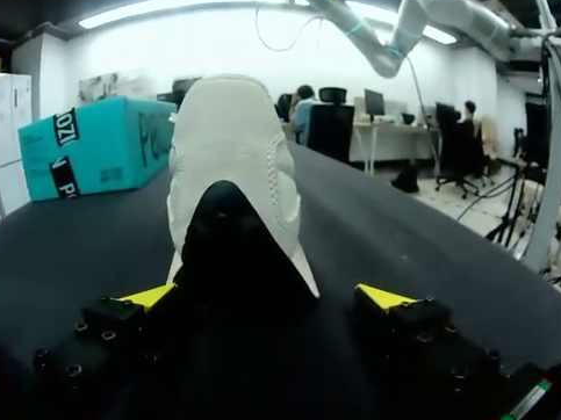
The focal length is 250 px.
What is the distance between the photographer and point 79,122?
0.286 meters

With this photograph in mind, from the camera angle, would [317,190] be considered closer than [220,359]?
No

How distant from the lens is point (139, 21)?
2.218 metres

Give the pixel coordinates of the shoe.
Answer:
[231,176]

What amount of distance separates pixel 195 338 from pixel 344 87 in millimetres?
3699

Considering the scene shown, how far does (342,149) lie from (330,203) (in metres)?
2.151

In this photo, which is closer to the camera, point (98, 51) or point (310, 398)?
point (310, 398)

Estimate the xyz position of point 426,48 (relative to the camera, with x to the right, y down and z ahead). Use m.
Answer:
(2.716, -2.856, 3.130)

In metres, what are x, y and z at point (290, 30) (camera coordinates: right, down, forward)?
(0.175, -2.465, 2.729)

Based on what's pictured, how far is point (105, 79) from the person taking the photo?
240.8cm

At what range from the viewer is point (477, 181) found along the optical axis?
2799mm

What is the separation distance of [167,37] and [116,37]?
833 mm

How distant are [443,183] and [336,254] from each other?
10.816 ft

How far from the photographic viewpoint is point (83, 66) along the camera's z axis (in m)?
2.233

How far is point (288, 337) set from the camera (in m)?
0.114

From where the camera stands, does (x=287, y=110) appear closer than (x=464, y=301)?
No

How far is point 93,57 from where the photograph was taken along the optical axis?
2232 mm

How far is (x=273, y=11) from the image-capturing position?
2568 mm
